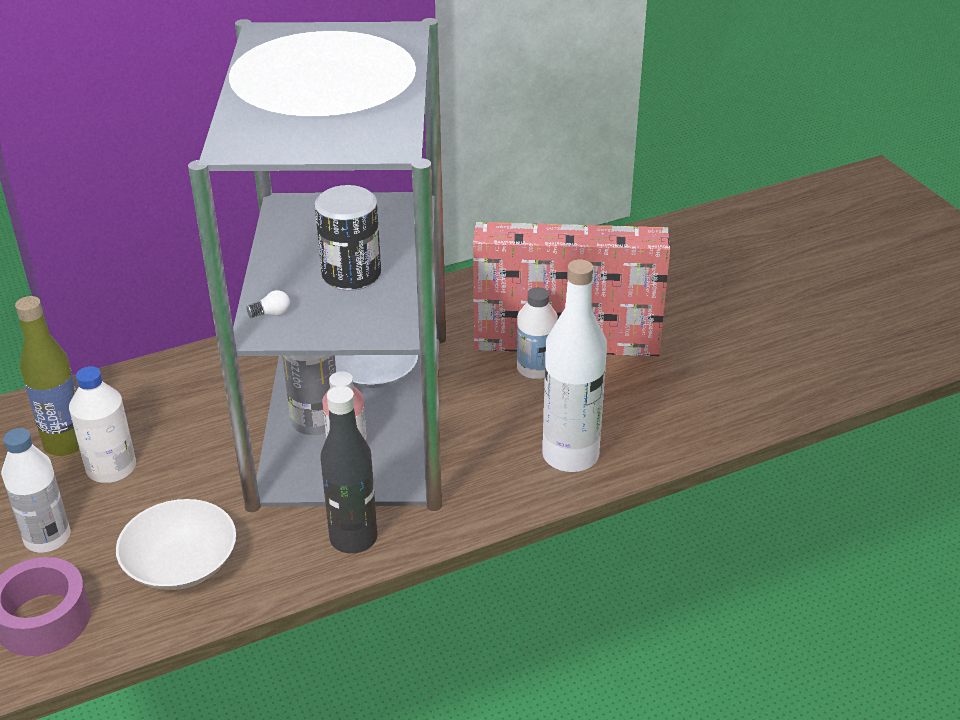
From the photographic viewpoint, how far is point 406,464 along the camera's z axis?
172.5cm

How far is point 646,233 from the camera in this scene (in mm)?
1822

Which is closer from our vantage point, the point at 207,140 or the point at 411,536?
the point at 207,140

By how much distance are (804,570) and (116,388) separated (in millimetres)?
1318

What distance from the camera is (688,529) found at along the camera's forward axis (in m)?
2.54

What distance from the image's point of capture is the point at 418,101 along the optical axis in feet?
4.82

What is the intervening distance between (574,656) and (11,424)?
1044 mm

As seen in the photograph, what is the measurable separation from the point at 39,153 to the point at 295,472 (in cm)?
111.4

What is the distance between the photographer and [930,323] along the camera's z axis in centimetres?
197.0

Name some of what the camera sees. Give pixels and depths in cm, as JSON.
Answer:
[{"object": "bottle", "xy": [574, 378], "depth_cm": 162.4}]

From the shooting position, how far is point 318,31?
161.0cm

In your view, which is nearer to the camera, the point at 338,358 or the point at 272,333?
the point at 272,333

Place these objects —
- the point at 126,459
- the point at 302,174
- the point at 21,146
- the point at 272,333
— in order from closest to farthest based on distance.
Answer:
the point at 272,333 → the point at 126,459 → the point at 21,146 → the point at 302,174

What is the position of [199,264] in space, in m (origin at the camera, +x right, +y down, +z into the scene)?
(-0.595, -0.203, 2.784)

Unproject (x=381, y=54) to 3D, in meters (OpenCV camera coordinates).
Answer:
(-0.115, -0.356, 1.532)

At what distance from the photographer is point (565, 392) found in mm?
1641

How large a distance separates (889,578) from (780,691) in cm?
35.5

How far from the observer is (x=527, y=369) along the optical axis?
1867 mm
